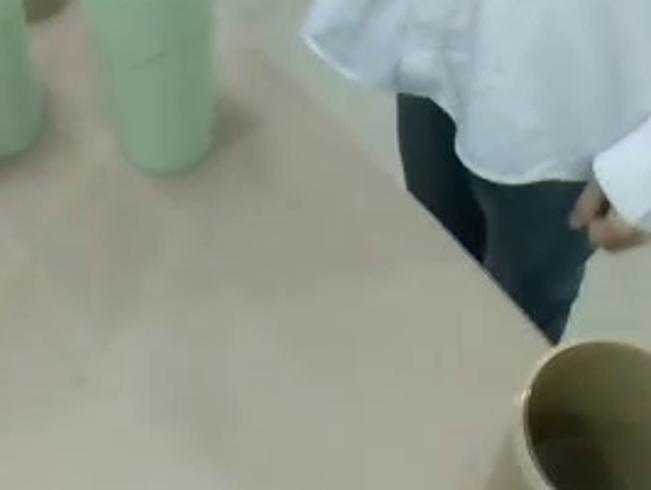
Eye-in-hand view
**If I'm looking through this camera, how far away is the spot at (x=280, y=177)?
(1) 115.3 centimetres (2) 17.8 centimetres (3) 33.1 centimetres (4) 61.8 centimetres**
4

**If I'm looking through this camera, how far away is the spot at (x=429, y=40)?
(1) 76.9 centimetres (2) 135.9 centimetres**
1

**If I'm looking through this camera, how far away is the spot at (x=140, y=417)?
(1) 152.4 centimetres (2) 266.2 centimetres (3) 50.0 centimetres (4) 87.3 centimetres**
3

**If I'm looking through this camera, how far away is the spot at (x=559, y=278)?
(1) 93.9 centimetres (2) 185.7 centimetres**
1

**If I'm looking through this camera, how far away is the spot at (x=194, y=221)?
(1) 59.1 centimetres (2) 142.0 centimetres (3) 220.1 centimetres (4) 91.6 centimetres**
1

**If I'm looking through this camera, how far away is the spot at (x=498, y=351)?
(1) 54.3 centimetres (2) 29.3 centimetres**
1

